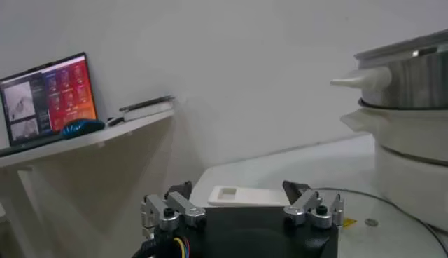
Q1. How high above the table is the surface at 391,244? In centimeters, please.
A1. 0.0cm.

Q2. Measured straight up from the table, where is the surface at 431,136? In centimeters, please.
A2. 11.9cm.

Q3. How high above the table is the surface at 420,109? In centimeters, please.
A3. 14.8cm.

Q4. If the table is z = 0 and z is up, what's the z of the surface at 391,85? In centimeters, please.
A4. 17.6cm.

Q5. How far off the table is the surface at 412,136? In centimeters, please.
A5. 11.7cm.

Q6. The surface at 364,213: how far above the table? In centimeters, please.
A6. 0.0cm.

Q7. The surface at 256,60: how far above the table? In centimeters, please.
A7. 28.4cm.

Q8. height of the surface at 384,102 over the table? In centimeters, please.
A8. 15.5cm.

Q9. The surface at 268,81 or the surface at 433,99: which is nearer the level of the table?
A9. The surface at 433,99.

